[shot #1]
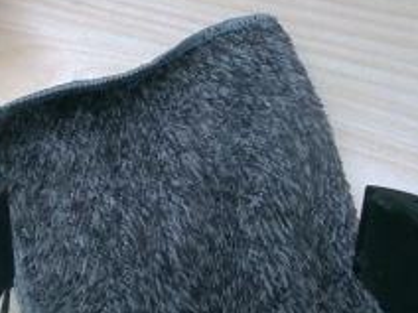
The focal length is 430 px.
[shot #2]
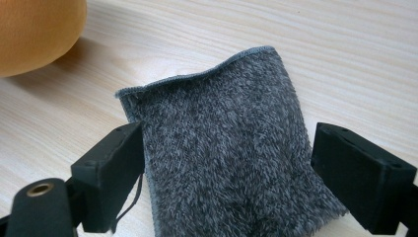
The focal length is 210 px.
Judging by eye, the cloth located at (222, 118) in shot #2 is 0.164 m from the camera.
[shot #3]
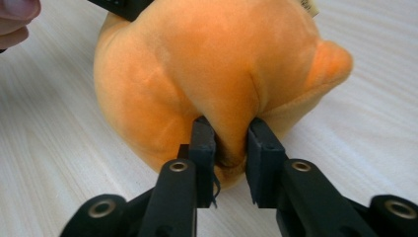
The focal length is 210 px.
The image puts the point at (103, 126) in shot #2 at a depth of 0.195 m.
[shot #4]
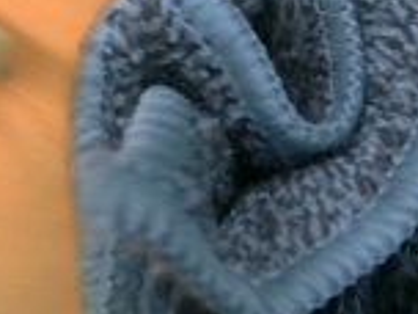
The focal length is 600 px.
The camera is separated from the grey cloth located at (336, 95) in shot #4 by 0.084 m.
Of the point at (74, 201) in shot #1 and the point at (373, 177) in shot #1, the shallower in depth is the point at (74, 201) in shot #1.
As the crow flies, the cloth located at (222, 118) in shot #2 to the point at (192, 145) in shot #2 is 0.030 m.
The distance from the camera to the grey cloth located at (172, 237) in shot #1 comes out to 0.145 m.
